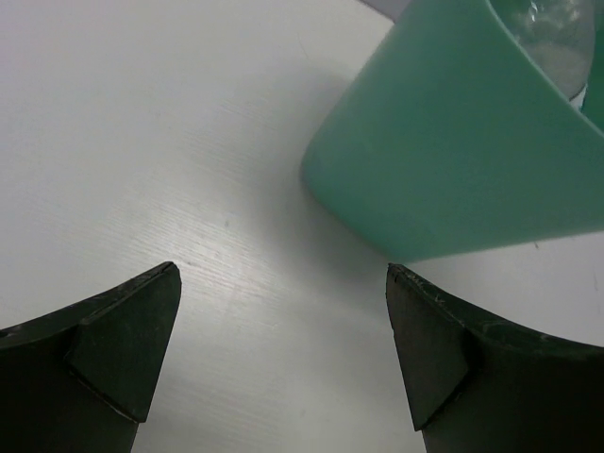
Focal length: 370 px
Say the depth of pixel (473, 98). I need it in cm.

17.5

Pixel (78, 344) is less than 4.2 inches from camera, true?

yes

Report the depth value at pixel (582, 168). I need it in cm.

16.7

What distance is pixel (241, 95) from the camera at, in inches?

15.5

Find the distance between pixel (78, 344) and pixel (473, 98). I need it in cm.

18.5

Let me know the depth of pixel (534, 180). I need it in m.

0.189

